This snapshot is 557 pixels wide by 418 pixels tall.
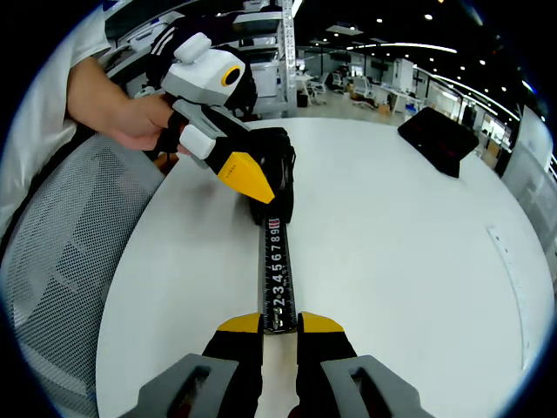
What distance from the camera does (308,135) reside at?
1.190ft

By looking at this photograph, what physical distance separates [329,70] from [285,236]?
5.931 meters

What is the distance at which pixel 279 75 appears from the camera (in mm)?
887

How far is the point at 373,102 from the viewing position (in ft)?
11.018

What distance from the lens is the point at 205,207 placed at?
22.1cm

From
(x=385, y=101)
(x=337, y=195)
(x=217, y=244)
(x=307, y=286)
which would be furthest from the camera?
(x=385, y=101)

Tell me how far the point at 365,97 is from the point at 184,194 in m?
4.892

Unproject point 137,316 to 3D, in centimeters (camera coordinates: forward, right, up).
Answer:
(12.2, -14.2, -9.4)

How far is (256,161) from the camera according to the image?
16.2cm

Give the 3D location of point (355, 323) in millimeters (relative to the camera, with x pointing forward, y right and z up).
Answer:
(122, 59, -81)

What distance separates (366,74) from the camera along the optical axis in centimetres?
361.0

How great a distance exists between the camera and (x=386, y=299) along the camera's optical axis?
132mm

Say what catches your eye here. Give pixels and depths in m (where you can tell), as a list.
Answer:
- case [278,170]: 0.167 m
- blade [274,275]: 0.127 m
- mesh chair [53,260]

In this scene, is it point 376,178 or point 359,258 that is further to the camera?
point 376,178

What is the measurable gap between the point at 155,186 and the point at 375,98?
15.911ft

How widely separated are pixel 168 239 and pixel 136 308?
0.091m

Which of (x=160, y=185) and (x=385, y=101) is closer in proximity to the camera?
(x=160, y=185)

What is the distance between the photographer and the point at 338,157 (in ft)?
0.956
